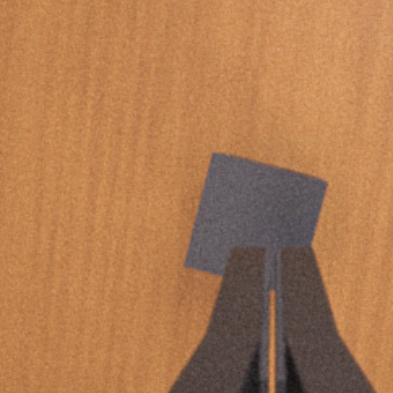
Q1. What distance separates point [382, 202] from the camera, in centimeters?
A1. Measured from the camera, point [382, 202] is 22.5 centimeters away.

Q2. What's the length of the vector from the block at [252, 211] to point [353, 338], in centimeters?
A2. The actual distance between the block at [252, 211] and point [353, 338] is close to 11.0 centimeters.

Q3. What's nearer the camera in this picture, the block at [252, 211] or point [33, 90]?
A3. Comparing the block at [252, 211] with point [33, 90], the nearer to the camera is the block at [252, 211].

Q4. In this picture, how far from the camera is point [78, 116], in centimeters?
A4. Point [78, 116] lies at roughly 26.1 centimeters from the camera.

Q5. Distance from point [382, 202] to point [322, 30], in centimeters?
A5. The distance from point [322, 30] to point [382, 202] is 10.3 centimeters.

